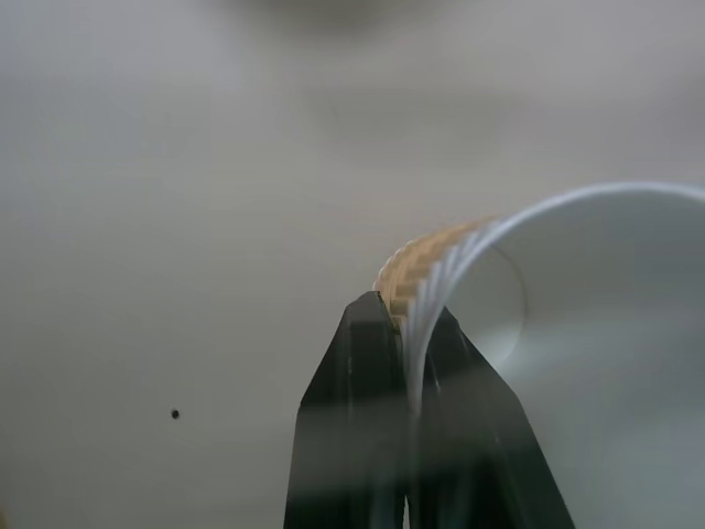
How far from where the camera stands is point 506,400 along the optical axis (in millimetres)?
65

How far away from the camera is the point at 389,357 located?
0.221 ft

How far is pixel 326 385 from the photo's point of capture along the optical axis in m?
0.066

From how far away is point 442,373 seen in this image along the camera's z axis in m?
0.066

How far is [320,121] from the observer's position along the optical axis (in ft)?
0.541

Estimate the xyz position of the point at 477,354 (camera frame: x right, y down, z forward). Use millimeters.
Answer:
(21, 14, 69)

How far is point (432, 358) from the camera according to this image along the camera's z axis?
6.7 cm

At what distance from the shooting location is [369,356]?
6.7 cm

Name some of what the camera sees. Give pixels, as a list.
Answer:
- paper cup (595, 363)

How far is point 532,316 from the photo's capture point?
0.465 ft

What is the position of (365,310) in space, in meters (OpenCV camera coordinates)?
(0.003, 0.008, 0.077)

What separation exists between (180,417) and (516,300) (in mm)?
124
